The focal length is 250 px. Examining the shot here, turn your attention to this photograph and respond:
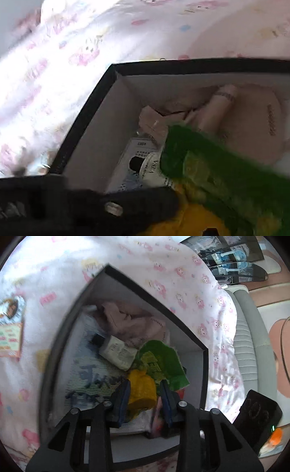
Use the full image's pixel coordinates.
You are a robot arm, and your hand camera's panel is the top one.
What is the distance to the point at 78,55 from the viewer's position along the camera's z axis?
1.663 feet

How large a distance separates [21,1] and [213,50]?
2554mm

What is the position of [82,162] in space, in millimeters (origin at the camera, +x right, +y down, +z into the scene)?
(-56, 38, 219)

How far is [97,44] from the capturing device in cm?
48.3

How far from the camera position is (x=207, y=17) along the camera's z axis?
1.300 ft

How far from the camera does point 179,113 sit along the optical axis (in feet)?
0.741

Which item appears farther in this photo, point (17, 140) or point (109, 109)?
point (17, 140)

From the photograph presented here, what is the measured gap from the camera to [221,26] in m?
0.363

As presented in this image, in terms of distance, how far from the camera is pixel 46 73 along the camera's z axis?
22.13 inches

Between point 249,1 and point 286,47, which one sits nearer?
point 286,47

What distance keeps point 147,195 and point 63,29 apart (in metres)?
0.728

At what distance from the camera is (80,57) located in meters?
0.496

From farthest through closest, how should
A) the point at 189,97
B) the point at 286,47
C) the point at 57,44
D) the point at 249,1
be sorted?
the point at 57,44, the point at 249,1, the point at 286,47, the point at 189,97

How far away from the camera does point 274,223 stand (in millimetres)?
106

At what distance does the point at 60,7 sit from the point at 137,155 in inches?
38.17

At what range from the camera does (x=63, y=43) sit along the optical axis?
661 mm

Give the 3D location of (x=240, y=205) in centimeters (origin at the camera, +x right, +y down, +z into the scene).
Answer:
(4.8, 4.3, 11.4)

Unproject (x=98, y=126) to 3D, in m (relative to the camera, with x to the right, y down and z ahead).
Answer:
(-0.043, 0.007, 0.233)

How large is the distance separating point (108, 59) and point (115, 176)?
254 millimetres

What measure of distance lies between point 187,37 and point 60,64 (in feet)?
0.979

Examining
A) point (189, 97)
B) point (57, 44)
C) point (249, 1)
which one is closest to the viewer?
point (189, 97)

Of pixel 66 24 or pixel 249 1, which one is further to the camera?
pixel 66 24

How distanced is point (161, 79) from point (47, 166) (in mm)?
237
